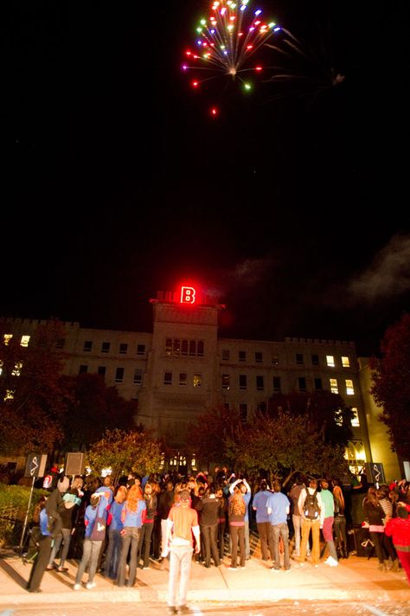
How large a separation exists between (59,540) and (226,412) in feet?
92.2

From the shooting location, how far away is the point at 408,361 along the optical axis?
28219mm

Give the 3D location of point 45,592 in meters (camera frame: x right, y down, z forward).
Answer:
(-2.95, 5.25, 6.96)

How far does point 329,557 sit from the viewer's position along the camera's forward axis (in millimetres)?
9594

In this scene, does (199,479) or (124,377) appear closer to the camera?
(199,479)

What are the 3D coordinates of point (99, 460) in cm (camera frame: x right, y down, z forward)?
(-637, 918, 2267)

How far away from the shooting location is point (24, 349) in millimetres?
26109

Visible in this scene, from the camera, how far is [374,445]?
43.0 meters

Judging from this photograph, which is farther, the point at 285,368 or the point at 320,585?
the point at 285,368

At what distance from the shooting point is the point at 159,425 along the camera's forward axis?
4244 centimetres

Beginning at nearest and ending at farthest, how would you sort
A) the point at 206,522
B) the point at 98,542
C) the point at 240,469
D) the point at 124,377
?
the point at 98,542 → the point at 206,522 → the point at 240,469 → the point at 124,377

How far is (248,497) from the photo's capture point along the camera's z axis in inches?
391

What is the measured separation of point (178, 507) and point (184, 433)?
120 feet

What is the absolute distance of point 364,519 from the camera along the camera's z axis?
1216 cm

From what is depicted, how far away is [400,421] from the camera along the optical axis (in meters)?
28.2

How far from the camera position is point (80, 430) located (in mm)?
35375

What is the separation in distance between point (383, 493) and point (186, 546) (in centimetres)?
614

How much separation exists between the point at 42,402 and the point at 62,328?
20.0 ft

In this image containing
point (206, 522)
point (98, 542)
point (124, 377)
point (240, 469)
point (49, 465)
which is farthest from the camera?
point (124, 377)

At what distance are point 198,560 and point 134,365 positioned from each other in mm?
38125

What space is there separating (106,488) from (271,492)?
4.53 m

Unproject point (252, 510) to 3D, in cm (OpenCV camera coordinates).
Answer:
(198, 851, 1582)

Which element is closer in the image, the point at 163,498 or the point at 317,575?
the point at 317,575
